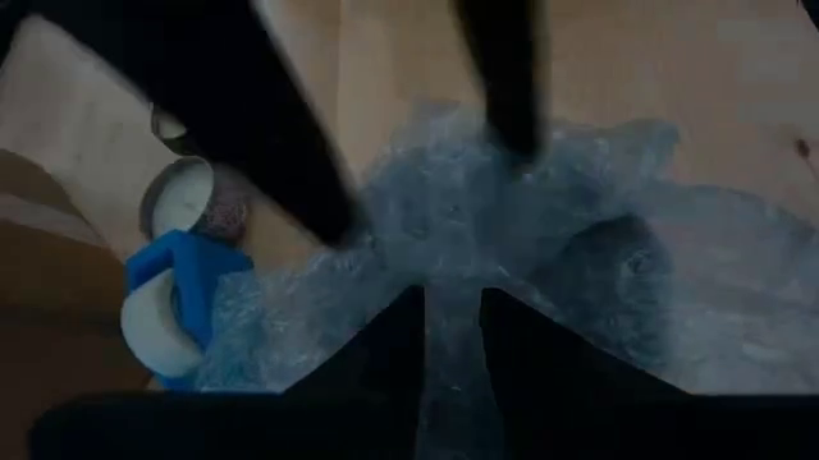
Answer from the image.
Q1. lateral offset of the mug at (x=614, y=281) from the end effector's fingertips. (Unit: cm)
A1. right 7 cm

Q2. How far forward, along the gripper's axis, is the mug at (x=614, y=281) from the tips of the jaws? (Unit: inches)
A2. 2 in

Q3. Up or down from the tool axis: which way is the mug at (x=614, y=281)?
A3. down

